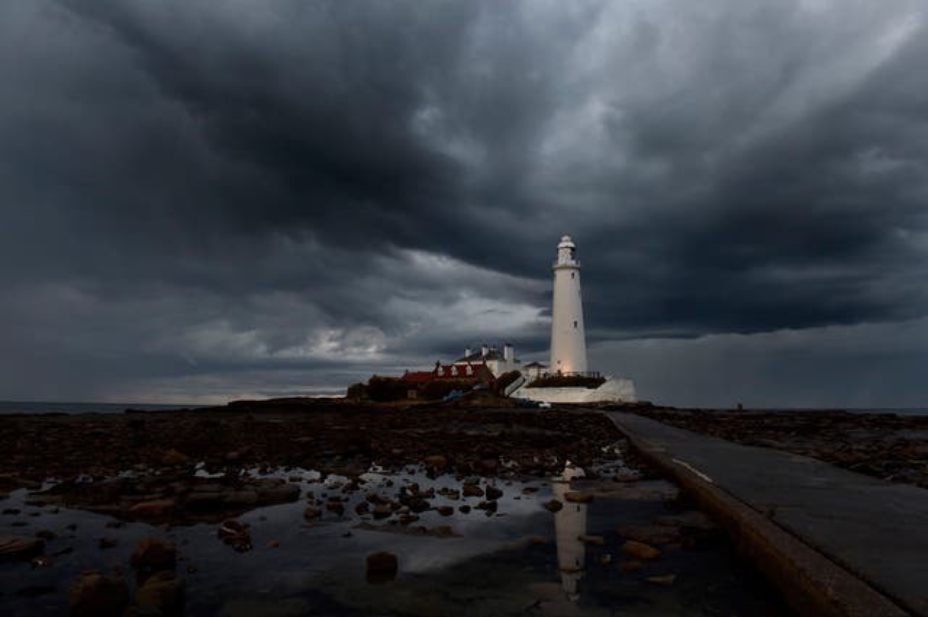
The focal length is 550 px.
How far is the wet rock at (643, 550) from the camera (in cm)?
518.8
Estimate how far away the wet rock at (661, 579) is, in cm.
441.8
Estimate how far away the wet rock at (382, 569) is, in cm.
459.4
